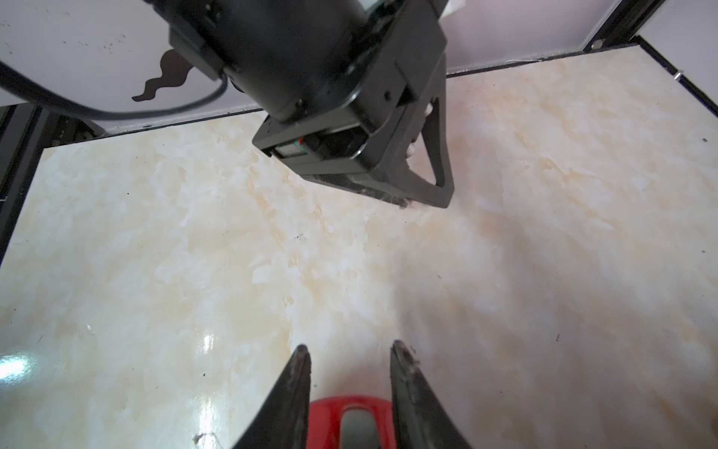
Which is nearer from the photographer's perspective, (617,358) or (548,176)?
(617,358)

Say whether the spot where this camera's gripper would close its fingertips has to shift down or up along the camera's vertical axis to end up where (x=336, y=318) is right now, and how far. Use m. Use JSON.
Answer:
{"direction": "down", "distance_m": 0.023}

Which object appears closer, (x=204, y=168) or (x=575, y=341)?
(x=575, y=341)

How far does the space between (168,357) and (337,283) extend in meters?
0.128

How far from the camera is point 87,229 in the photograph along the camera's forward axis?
0.218 metres

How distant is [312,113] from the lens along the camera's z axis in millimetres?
86

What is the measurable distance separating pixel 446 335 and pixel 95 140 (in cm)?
37.5

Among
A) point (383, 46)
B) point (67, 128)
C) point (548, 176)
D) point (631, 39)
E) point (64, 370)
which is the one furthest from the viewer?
point (631, 39)

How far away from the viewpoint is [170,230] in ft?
0.713

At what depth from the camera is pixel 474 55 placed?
0.356 metres

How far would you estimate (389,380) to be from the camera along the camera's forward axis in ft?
0.564

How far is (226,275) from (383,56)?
0.626ft

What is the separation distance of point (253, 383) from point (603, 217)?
312mm

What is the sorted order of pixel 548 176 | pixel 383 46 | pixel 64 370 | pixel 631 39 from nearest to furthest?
1. pixel 383 46
2. pixel 64 370
3. pixel 548 176
4. pixel 631 39

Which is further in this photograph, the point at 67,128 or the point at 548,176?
the point at 67,128

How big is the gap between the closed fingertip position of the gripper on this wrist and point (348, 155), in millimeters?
71

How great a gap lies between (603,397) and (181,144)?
1.299ft

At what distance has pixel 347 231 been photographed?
216 mm

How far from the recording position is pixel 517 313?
18.9 centimetres

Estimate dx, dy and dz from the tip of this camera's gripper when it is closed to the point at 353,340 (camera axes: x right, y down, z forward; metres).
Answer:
(0.004, 0.036, 0.087)

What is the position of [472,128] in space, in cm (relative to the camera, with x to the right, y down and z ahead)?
(13.1, -8.3, 26.3)

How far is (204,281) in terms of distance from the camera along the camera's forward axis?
20.0 cm

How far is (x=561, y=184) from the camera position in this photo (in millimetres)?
235

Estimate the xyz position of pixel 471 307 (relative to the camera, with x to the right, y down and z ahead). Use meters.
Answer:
(0.094, 0.067, 0.191)

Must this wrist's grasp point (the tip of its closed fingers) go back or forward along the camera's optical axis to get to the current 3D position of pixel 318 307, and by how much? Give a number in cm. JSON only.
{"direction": "forward", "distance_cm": 9.7}

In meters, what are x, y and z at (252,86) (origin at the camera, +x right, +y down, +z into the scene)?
(-0.035, -0.044, 0.093)

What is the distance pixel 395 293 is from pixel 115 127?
0.402 meters
